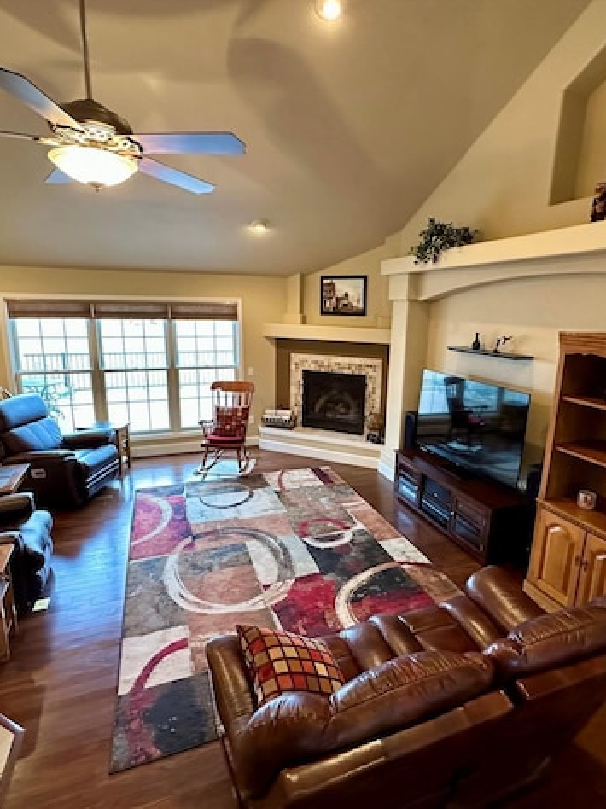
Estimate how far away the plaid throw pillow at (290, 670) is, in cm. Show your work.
Edges: (245, 665), (339, 665)
Real size ≈ 33.3 cm
Apparent size = 339 - 245 = 94 px
Focal length ≈ 430 px
Distance from the camera = focal length × real size / apparent size = 430 × 33.3 / 94 = 152.3 cm
